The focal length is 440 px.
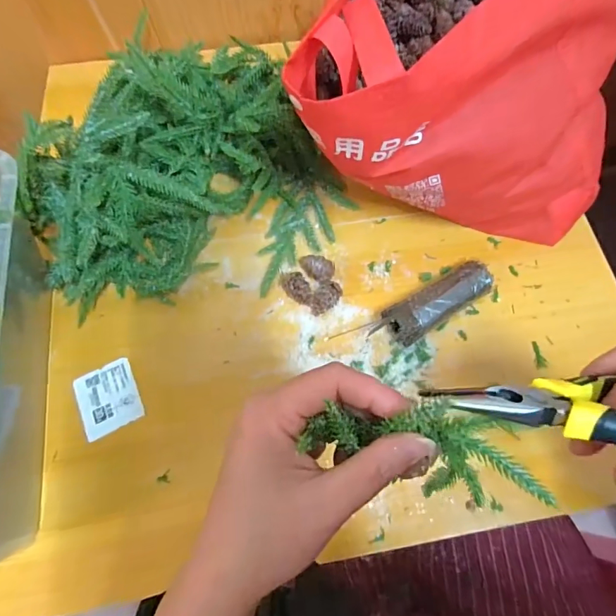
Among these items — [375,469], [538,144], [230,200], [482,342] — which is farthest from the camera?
[230,200]

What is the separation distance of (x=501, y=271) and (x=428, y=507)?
0.762ft

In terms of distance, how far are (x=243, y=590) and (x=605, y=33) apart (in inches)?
18.00

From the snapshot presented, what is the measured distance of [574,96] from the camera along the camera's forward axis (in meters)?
0.34

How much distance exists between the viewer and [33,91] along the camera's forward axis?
24.16 inches

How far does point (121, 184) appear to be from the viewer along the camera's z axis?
378mm

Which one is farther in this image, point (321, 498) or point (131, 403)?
point (131, 403)

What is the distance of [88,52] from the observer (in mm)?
580

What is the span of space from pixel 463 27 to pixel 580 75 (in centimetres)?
14.3

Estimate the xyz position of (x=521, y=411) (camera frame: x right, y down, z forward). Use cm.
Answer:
(9.5, 4.6, 19.3)

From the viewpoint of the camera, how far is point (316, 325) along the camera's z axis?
1.384ft

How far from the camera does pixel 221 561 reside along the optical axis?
193mm

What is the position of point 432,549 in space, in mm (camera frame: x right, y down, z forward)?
(115, 219, 417)

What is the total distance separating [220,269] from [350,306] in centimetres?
13.6

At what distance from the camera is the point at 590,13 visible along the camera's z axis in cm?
30.8

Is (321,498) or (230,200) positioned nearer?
(321,498)

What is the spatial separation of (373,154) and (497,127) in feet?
0.38

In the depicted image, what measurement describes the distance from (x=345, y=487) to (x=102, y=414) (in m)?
0.29

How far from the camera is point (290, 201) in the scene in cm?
47.4

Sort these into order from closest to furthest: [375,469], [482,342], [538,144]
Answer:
[375,469], [538,144], [482,342]

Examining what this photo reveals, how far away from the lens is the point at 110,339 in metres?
0.43

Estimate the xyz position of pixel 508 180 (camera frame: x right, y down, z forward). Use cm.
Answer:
(18.3, -11.7, 38.0)

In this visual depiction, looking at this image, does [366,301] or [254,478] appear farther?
[366,301]
